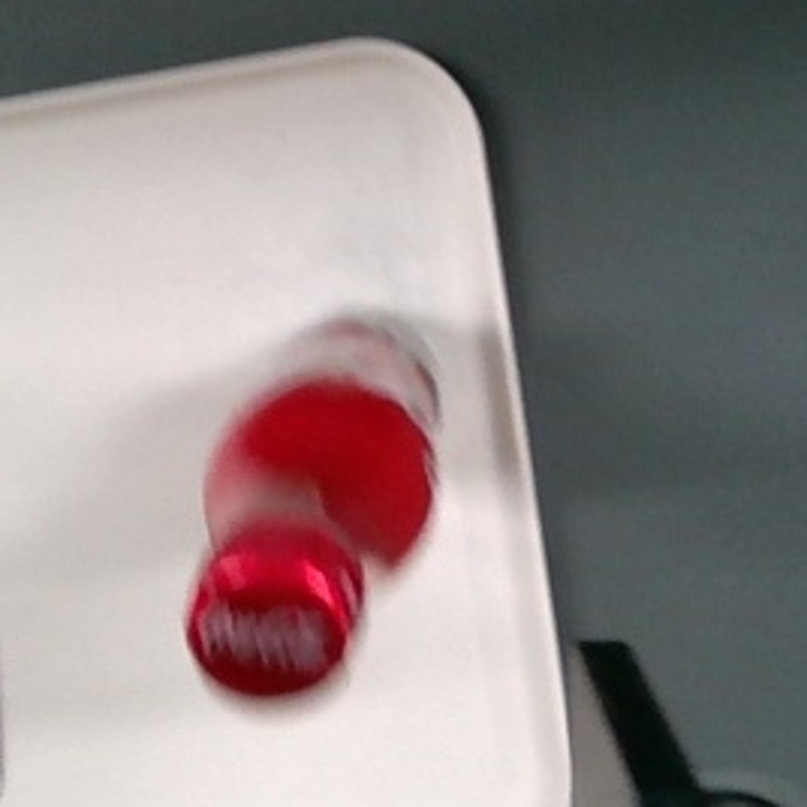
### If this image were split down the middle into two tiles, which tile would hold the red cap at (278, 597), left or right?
Left

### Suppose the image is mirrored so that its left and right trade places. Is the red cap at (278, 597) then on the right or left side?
Right

